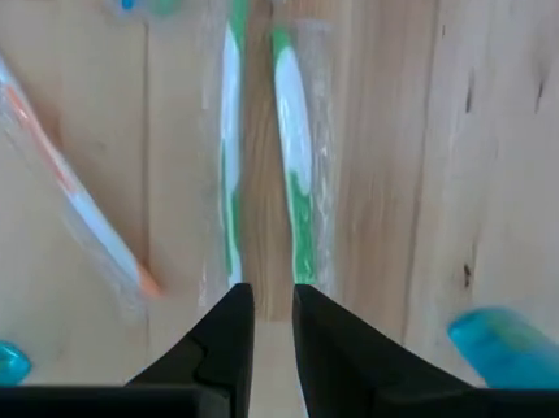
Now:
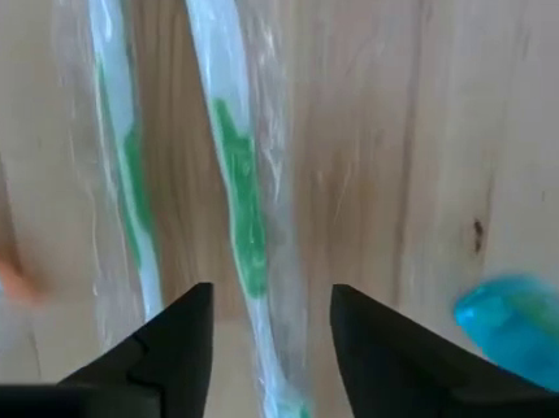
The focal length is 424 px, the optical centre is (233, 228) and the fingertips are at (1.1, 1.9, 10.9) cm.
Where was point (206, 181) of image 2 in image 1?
[279, 222]
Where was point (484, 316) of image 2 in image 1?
[468, 334]
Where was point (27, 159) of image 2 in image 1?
[168, 202]
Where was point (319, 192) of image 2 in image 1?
[353, 238]
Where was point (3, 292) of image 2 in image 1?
[140, 285]
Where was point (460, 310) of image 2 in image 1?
[452, 329]
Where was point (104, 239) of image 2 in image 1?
[211, 254]
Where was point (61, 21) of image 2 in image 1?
[202, 120]
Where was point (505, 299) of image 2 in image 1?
[484, 322]
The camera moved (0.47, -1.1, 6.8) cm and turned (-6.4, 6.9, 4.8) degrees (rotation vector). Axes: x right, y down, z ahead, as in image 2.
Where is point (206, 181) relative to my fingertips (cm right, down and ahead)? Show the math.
Match in image 1: (279, 222)
Lens distortion: small
Without the rotation = (279, 222) rotated by (6.4, -6.9, -4.8) degrees = (225, 173)
Parallax in x = 225 − 206 = 19 px
Pixels from centre = 225 − 233 = -8 px
Depth = (focal length × move right − pixels from centre × move ahead) ÷ parallax = (424 × 0.47 − (-8) × 6.8) ÷ 19 = (199.28 − (-54.4)) ÷ 19 = 253.68 ÷ 19 = 13.4 cm
Right of the camera = (x − centre x) × depth ÷ focal length = (206 − 233) × 13.4 ÷ 424 = -0.9 cm
Down from the camera = (y − centre y) × depth ÷ focal length = (181 − 228) × 13.4 ÷ 424 = -1.5 cm
Offset = (right, down, depth) − fingertips = (-0.9, -1.5, 13.4) − (1.1, 1.9, 10.9) = (-2.0, -3.4, 2.5) cm
Would closing now pinch that exact spot? no
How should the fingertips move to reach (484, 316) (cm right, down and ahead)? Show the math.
Match in image 1: (468, 334)
Lens distortion: small
Without the rotation = (468, 334) rotated by (6.4, -6.9, -4.8) degrees = (407, 264)
Parallax in x = 407 − 484 = -77 px
Pixels from centre = 407 − 233 = 174 px
Depth = (focal length × move right − pixels from centre × move ahead) ÷ parallax = (424 × 0.47 − 174 × 6.8) ÷ (-77) = (199.28 − 1183.2) ÷ (-77) = -983.92 ÷ (-77) = 12.8 cm
Right of the camera = (x − centre x) × depth ÷ focal length = (484 − 233) × 12.8 ÷ 424 = 7.6 cm
Down from the camera = (y − centre y) × depth ÷ focal length = (316 − 228) × 12.8 ÷ 424 = 2.7 cm
Offset = (right, down, depth) − fingertips = (7.6, 2.7, 12.8) − (1.1, 1.9, 10.9) = (6.5, 0.8, 1.9) cm
Would closing now pinch that exact spot? no
